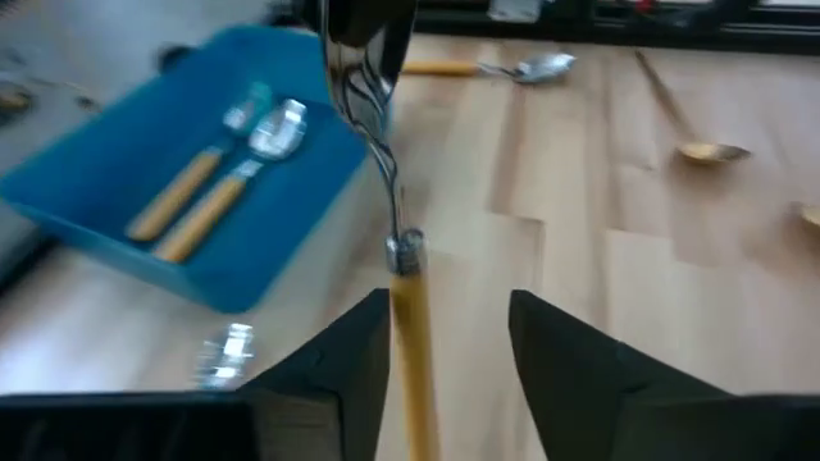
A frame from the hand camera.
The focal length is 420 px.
In which horizontal direction must the gold handle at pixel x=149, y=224 be translated to be centred in the frame?
Right
Is the gripper on the left-hand side of the blue tray at pixel x=90, y=181? Write 1 for yes and 0 for no.
0
